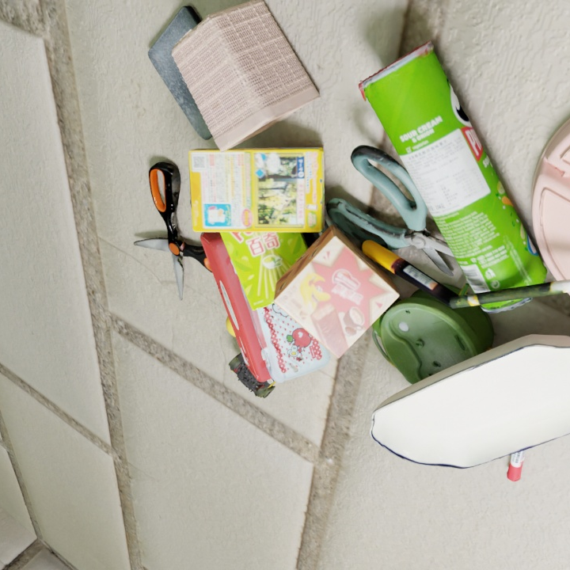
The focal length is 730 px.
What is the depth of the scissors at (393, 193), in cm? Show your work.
Edge pixels: (327, 211), (454, 273)
Actual size across the view ~ 13.9 cm
Size in the image = sqrt((454 - 327)**2 + (273 - 211)**2) = 141 px
Distance = focal length * actual size / size in the image = 730 * 13.9 / 141 = 72.0 cm
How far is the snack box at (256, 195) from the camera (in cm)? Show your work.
Edge pixels: (189, 188), (324, 188)
Actual size across the view ~ 14.1 cm
Size in the image = 324 - 189 = 135 px
Distance = focal length * actual size / size in the image = 730 * 14.1 / 135 = 76.2 cm
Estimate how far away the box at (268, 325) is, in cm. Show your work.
Edge pixels: (201, 236), (322, 367)
Actual size across the view ~ 22.2 cm
Size in the image = sqrt((322 - 201)**2 + (367 - 236)**2) = 178 px
Distance = focal length * actual size / size in the image = 730 * 22.2 / 178 = 91.0 cm
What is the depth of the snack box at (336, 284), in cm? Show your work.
Edge pixels: (299, 259), (371, 325)
Actual size across the view ~ 10.4 cm
Size in the image = sqrt((371 - 299)**2 + (325 - 259)**2) = 98 px
Distance = focal length * actual size / size in the image = 730 * 10.4 / 98 = 77.5 cm
